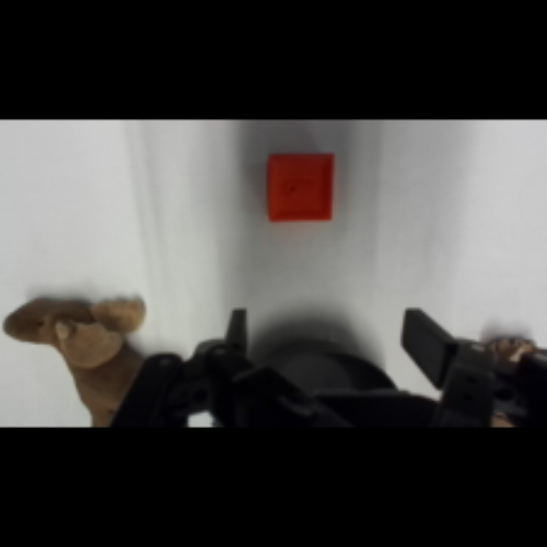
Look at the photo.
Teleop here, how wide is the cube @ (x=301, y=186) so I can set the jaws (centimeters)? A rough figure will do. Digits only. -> 6
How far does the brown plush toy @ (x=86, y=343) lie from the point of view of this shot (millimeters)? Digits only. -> 284
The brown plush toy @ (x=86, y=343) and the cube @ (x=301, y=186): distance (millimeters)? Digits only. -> 250
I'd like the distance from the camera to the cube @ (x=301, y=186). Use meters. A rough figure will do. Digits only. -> 0.26
